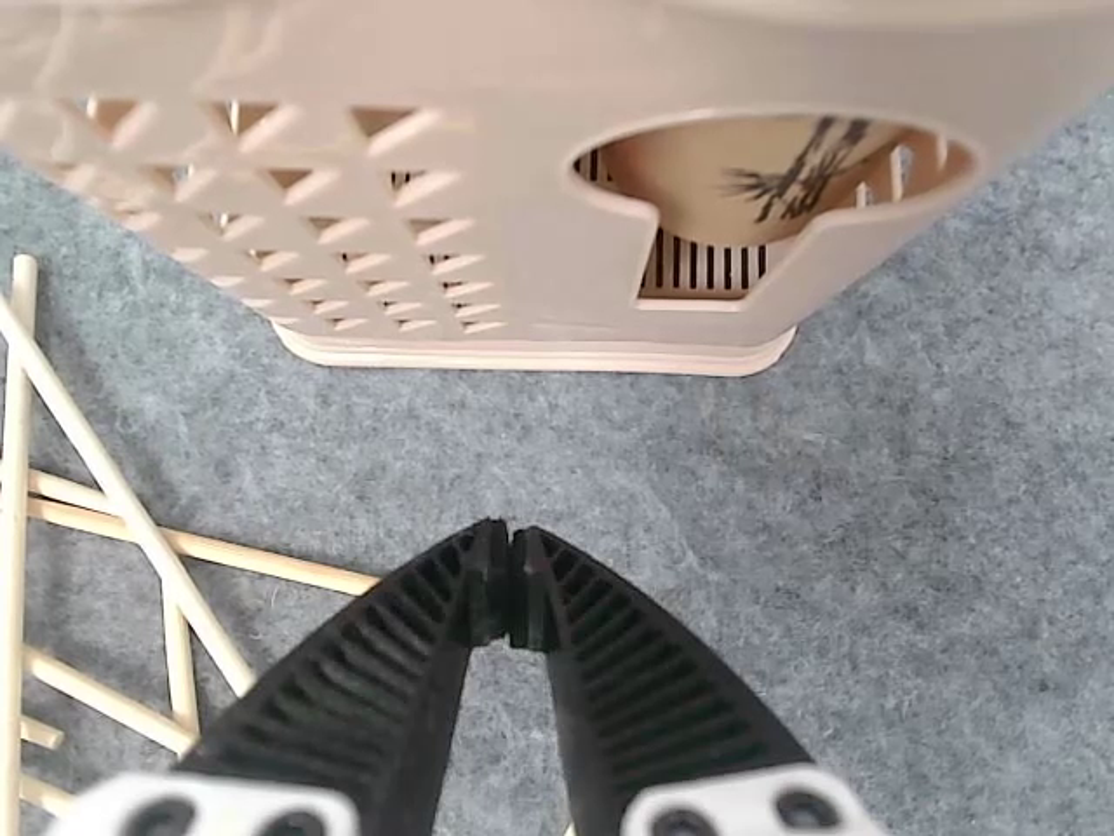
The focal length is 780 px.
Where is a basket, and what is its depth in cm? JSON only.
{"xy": [437, 105], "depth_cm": 8.5}
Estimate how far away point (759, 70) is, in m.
0.076
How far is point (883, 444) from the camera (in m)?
0.211
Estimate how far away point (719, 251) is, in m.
0.155
